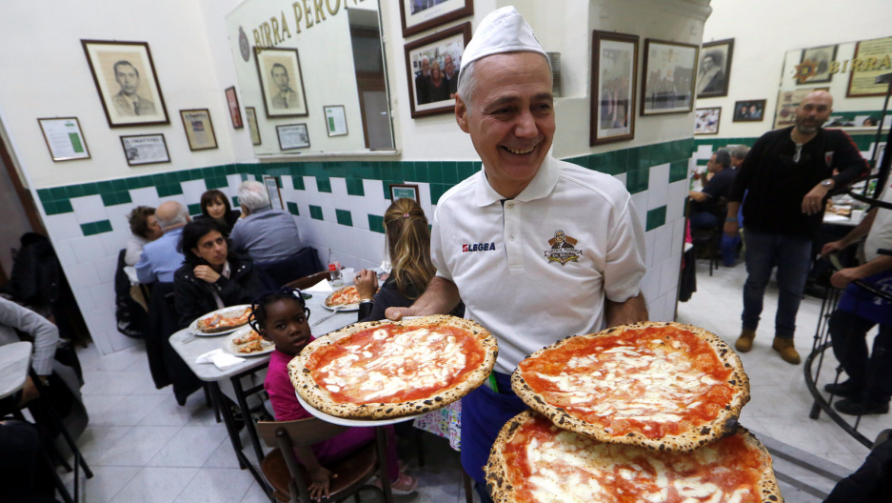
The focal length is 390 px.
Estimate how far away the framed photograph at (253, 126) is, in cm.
395.3
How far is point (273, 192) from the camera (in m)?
4.08
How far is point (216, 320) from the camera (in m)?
2.35
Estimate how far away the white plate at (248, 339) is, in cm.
199.5
